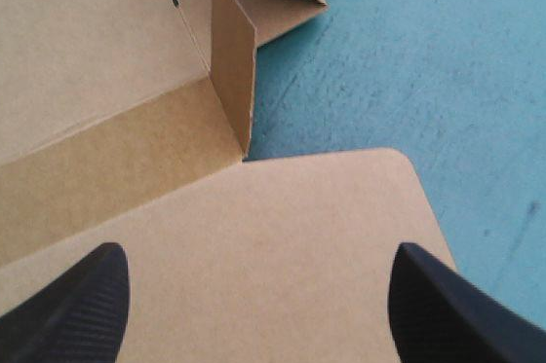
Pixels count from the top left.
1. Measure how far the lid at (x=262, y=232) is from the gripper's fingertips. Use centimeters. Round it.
roughly 23 cm
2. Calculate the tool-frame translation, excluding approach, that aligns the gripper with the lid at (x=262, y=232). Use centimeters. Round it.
1 cm to the right and 11 cm down
